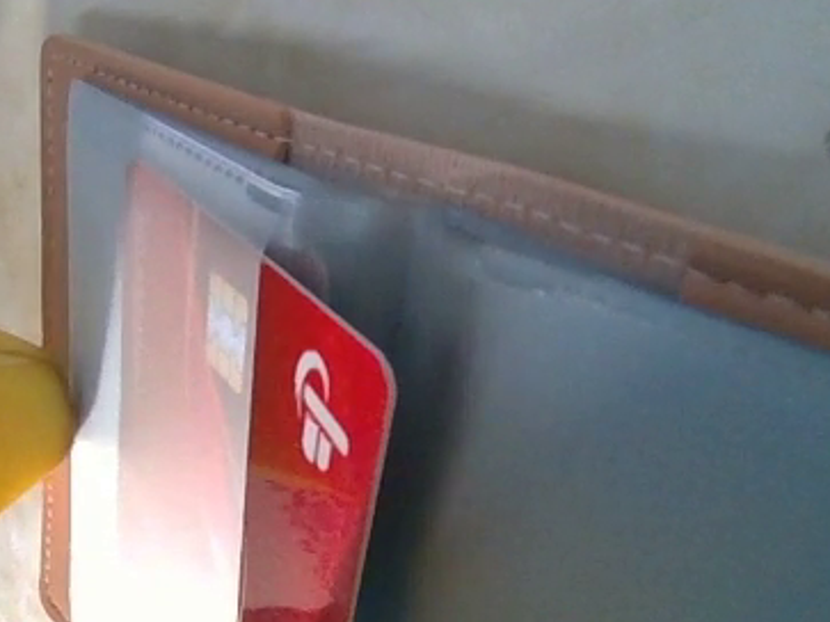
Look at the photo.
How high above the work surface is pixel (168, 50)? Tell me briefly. It's 0.0 inches up.
